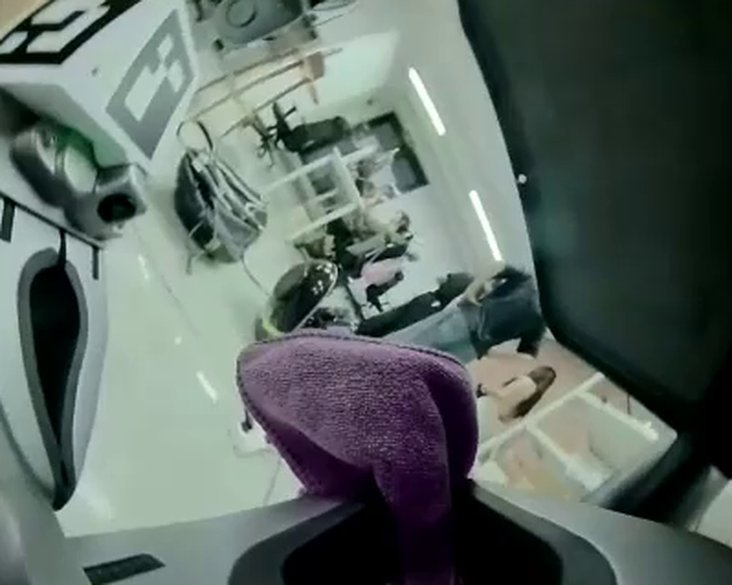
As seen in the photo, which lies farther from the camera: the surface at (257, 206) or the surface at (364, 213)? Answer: the surface at (364, 213)
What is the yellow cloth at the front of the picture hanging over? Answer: The cloth is purple, not yellow; it hangs over a dark gripper part.
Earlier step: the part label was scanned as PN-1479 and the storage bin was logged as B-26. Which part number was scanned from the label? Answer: PN-1479
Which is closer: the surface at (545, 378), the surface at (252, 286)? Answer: the surface at (252, 286)
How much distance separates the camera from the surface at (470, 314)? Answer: roughly 1.58 meters
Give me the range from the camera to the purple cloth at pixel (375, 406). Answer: roughly 0.09 meters
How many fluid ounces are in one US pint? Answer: One US pint contains 16 US fluid ounces.
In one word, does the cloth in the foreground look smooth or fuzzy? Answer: Fuzzy
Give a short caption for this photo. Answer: Robot's wrist view of a cloth in a busy room
